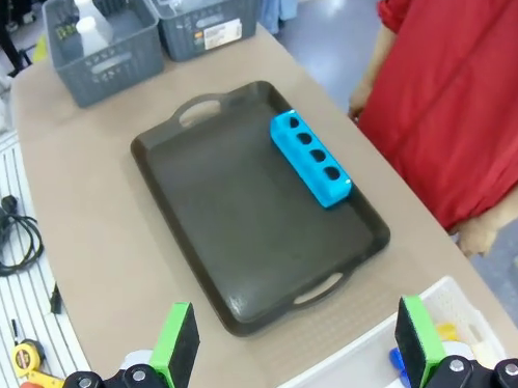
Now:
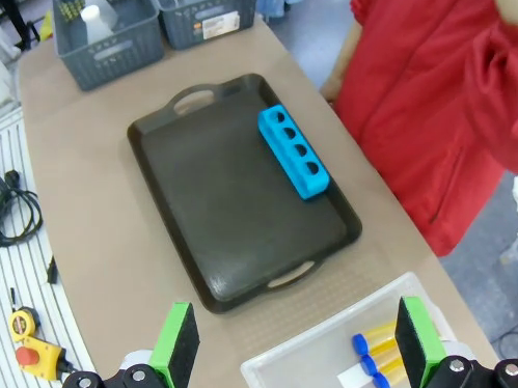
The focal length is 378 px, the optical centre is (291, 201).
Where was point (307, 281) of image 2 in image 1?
[336, 295]
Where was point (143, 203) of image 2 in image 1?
[152, 222]
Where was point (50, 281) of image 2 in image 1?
[54, 311]
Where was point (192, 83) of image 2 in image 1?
[196, 93]
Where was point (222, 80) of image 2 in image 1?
[228, 89]
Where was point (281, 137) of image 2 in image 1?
[297, 143]
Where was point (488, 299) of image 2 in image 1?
[505, 304]
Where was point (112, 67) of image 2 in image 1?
[111, 81]
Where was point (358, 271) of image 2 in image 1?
[389, 280]
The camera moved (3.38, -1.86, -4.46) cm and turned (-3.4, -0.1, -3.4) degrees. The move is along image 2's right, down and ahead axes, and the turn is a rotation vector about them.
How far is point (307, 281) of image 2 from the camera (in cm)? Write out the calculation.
Same point in image 1: (336, 295)
Lens distortion: small
With the camera's turn undone = (336, 295) rotated by (3.4, 0.1, 3.4) degrees = (331, 274)
Shift in x = 331 − 307 = 24 px
Pixels from centre = 331 − 291 = 40 px
Depth = (focal length × move right − pixels from centre × move ahead) ÷ shift = (378 × 3.38 − 40 × (-4.46)) ÷ 24 = (1277.64 − (-178.4)) ÷ 24 = 1456.04 ÷ 24 = 60.7 cm
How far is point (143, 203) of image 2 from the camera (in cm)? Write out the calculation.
Same point in image 1: (152, 222)
Lens distortion: too large to triangulate
Estimated depth ≈ 62.8 cm
